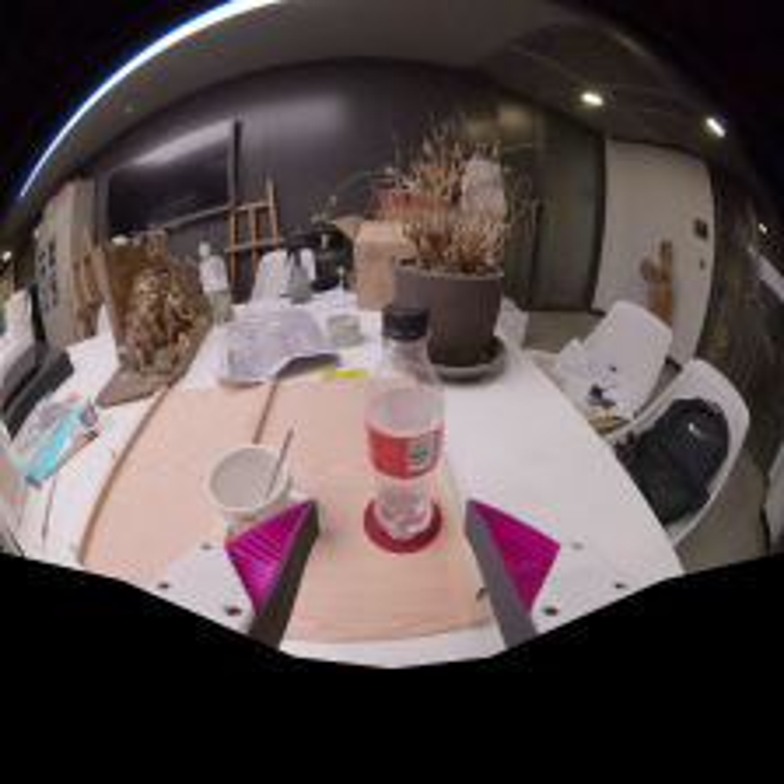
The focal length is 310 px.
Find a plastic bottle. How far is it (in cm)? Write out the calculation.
Position in the image: (404, 418)
Endpoints: (369, 420), (442, 420)
Size in pixels = 442 - 369 = 73 px
Physical size ≈ 5.2 cm
Depth = focal length × physical size / size in pixels = 310 × 5.2 / 73 = 22.1 cm
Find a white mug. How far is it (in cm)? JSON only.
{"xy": [239, 484], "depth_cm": 30.2}
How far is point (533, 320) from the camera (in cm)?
294.8
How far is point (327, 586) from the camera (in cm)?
25.9
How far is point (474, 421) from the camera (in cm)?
48.5
